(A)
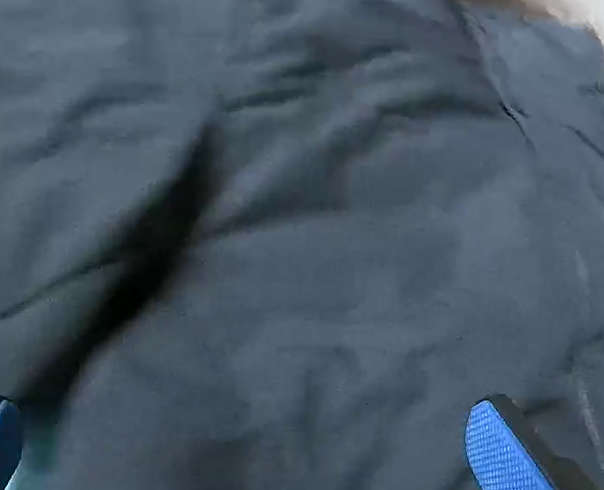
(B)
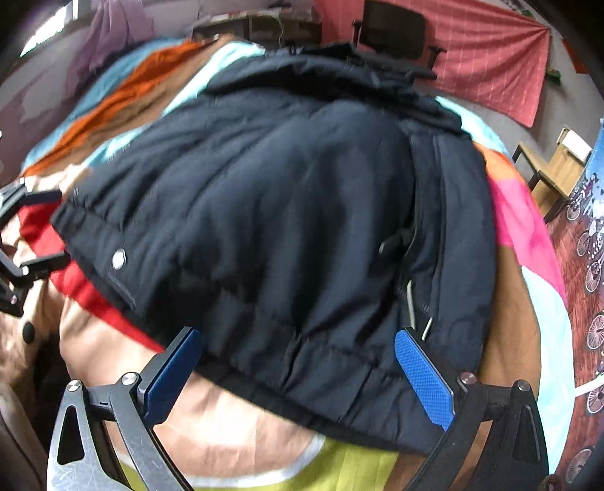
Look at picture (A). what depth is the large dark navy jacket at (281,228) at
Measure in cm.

21.5 cm.

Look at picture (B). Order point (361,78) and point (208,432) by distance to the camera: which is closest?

Point (208,432) is closer.

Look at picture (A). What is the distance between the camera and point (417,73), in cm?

It's about 28.1 cm away.

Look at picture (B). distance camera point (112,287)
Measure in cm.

It's about 13.0 cm away.

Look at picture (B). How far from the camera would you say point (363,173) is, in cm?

16.1 cm.

